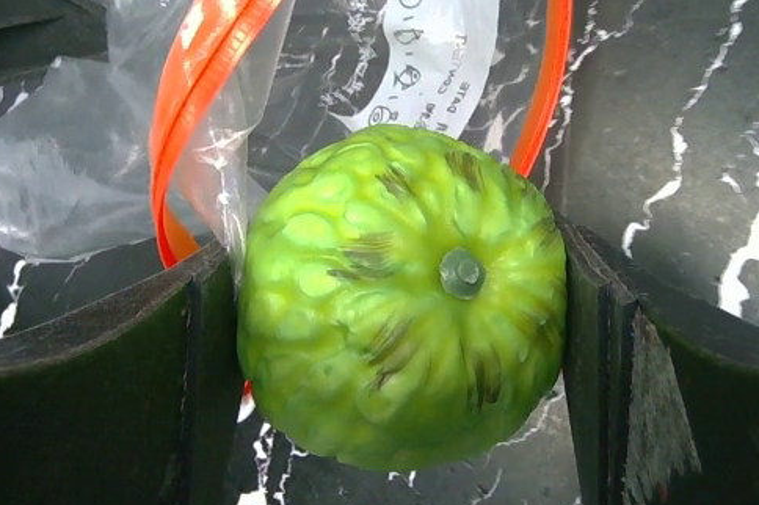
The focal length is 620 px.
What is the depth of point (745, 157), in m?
0.211
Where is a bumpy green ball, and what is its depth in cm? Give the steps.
Location: (405, 290)
Endpoints: (402, 127), (402, 469)
Size in the image = 469 − 127 = 342 px
Real size ≈ 6.3 cm
Depth = focal length × real size / size in the image = 620 × 6.3 / 342 = 11.4 cm
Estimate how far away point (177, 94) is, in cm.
11.0
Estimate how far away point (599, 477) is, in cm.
10.2
